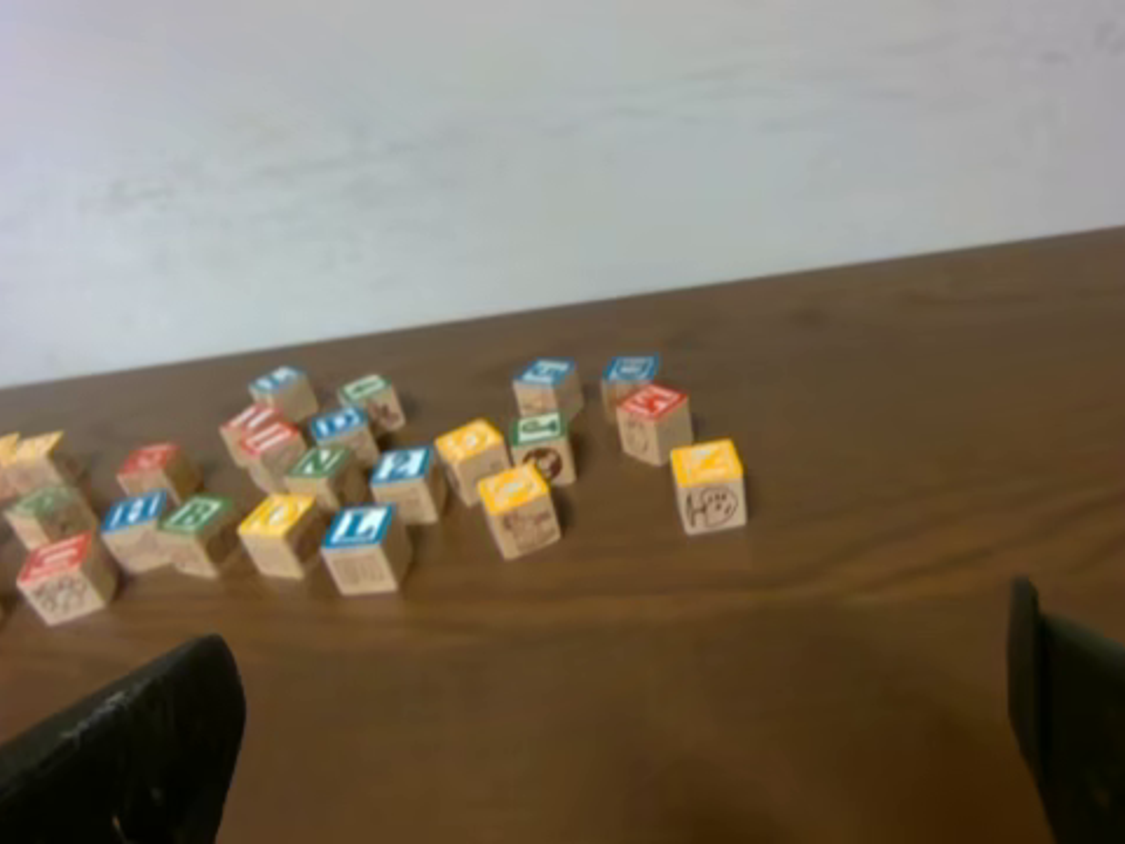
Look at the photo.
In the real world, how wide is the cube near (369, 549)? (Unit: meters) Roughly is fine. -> 0.04 m
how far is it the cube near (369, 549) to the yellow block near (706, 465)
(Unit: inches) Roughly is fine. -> 6 in
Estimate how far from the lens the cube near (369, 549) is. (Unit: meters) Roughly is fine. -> 0.35 m
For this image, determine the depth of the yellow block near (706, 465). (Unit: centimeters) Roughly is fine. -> 35 cm
